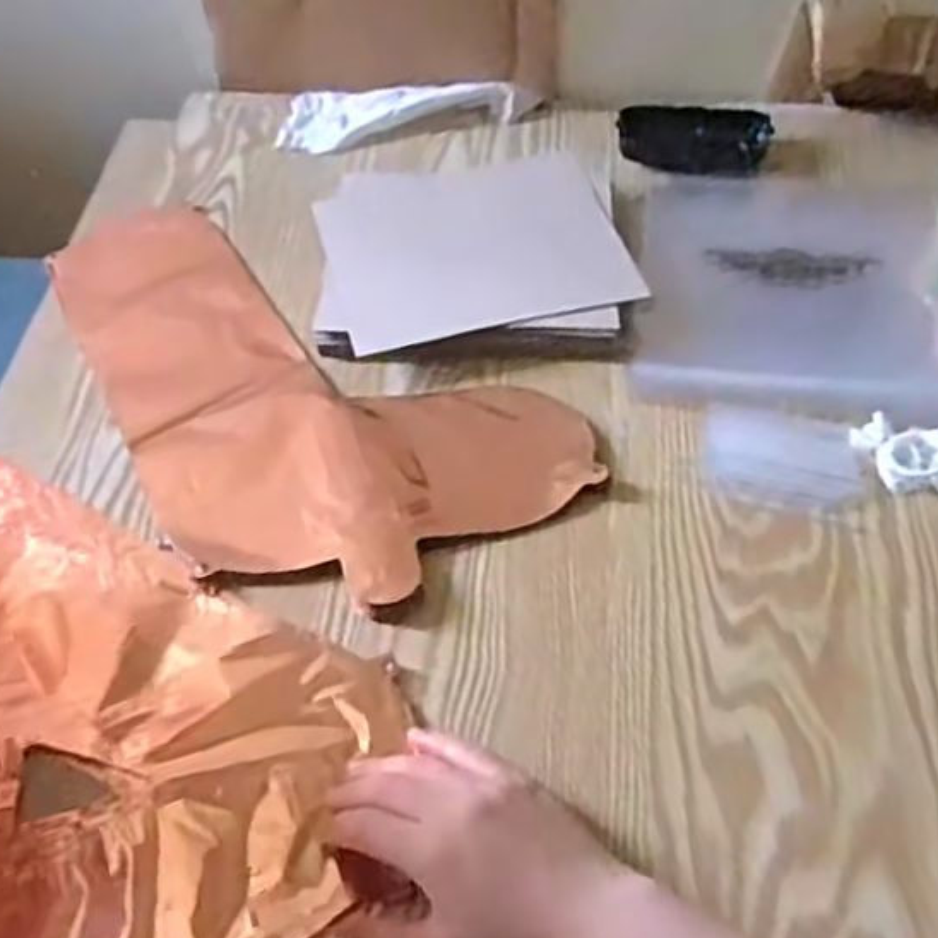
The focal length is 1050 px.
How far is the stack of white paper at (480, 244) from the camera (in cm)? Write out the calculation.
Edge pixels: (312, 329), (638, 269)
Actual size ≈ 22.2 cm
Size in pixels = √((638 − 312)² + (329 − 269)²) = 331 px
Distance from the camera = focal length × actual size / size in pixels = 1050 × 22.2 / 331 = 70.4 cm
